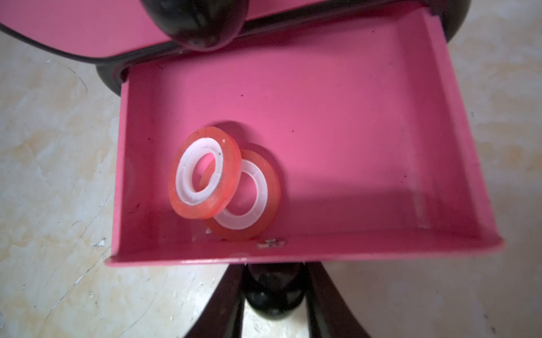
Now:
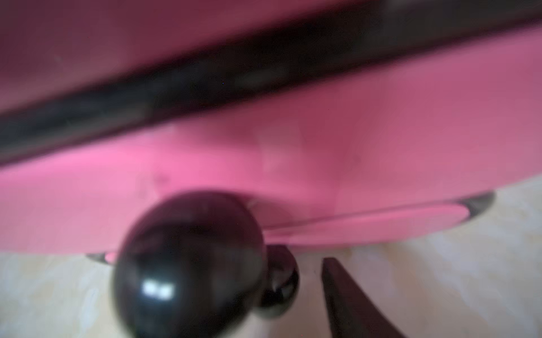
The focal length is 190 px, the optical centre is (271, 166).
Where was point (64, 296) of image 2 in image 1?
[94, 125]
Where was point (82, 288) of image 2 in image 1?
[107, 119]
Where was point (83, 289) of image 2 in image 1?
[108, 121]
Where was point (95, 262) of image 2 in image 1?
[113, 102]
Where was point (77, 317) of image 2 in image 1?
[109, 138]
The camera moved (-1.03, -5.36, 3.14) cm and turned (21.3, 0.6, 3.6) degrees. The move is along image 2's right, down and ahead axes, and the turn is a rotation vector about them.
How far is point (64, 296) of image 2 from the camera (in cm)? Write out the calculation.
Same point in image 1: (94, 125)
Lens distortion: small, but non-square pixels can throw off triangulation
Estimated depth: about 15.1 cm
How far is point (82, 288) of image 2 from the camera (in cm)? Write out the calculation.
Same point in image 1: (107, 119)
Lens distortion: small, but non-square pixels can throw off triangulation
Estimated depth: about 15.1 cm
